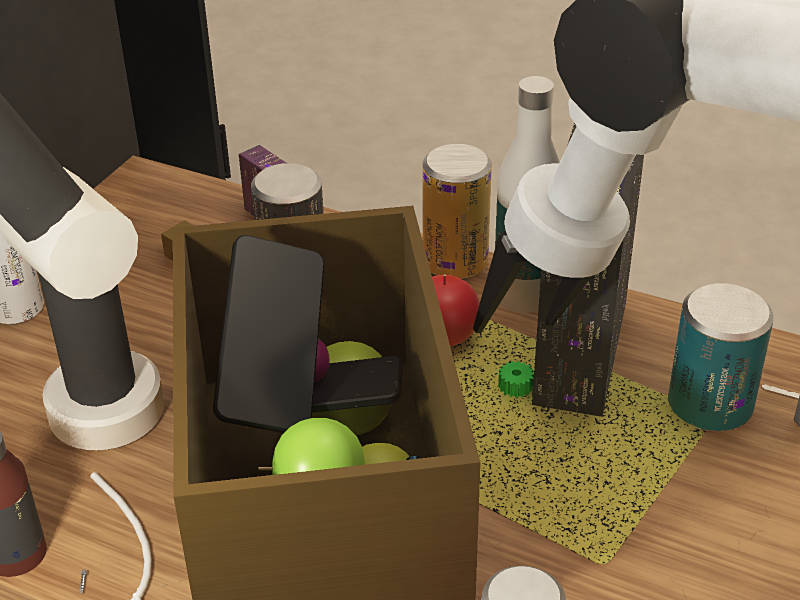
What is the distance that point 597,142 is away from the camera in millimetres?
839

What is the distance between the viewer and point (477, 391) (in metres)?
1.143

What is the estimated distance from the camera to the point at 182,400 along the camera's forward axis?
89.1 centimetres

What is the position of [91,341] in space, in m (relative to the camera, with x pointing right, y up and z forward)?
(-0.251, -0.034, 1.043)

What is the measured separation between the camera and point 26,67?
1.254 m

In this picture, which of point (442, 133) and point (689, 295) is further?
point (442, 133)

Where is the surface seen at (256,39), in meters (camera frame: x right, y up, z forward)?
(-0.401, 0.728, 3.580)

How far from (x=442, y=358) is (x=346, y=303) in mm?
213

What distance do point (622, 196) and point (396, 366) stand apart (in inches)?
8.89

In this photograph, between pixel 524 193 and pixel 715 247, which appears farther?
pixel 715 247

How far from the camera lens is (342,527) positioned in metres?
0.862

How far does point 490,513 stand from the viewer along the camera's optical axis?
1.033 metres

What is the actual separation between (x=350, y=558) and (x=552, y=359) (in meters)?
0.292

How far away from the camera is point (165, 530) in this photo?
1024mm

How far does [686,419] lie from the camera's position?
1.100 m

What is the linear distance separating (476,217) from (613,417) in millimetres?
241
